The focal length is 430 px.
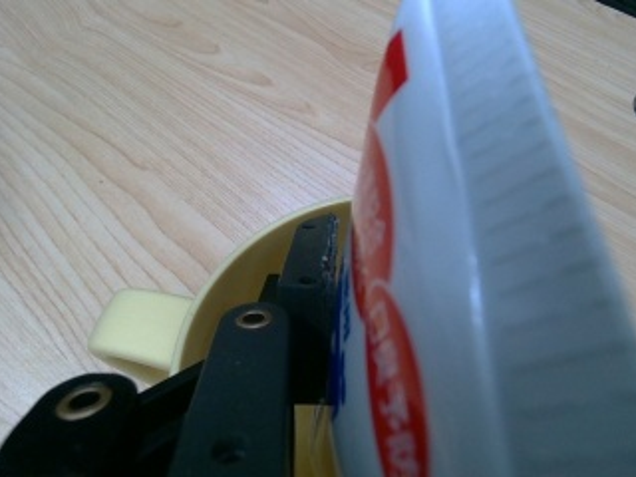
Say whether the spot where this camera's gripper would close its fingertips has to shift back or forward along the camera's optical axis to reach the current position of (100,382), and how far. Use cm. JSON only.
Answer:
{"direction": "back", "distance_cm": 3.9}

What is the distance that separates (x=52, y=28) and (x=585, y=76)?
36.4 cm

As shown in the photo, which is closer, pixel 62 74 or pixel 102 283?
pixel 102 283

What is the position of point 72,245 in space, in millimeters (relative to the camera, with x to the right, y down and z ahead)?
(-119, 3, 219)

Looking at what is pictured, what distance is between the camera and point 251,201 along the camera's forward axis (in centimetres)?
23.0

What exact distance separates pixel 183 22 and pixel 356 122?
6.06 inches

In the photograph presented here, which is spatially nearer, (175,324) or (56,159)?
(175,324)

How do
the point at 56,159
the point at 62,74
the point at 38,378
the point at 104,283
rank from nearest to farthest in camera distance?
the point at 38,378
the point at 104,283
the point at 56,159
the point at 62,74

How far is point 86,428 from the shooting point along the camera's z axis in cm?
6.3

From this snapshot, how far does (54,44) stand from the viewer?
0.302 metres

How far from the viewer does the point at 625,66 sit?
27.7 cm

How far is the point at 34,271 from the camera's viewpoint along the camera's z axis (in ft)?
0.697

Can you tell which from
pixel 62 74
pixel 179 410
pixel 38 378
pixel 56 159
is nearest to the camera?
pixel 179 410

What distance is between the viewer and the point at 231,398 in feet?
0.206

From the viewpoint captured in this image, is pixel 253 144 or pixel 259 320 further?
pixel 253 144

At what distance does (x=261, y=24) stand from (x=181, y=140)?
115 mm

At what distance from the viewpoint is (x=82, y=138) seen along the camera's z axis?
256mm

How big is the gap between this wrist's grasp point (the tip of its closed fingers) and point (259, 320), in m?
0.041

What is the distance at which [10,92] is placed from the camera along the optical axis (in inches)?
10.97

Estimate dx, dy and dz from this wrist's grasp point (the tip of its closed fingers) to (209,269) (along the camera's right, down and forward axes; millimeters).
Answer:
(-68, 8, 98)

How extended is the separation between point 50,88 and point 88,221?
0.112 metres

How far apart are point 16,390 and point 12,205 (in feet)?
0.324

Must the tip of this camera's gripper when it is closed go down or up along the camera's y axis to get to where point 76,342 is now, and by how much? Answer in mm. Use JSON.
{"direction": "down", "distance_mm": 39}

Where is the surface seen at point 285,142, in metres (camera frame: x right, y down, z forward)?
(-0.018, -0.055, 0.250)

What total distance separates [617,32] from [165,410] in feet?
1.226

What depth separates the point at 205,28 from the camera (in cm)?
30.7

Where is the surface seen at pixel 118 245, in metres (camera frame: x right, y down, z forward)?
(-0.097, 0.003, 0.218)
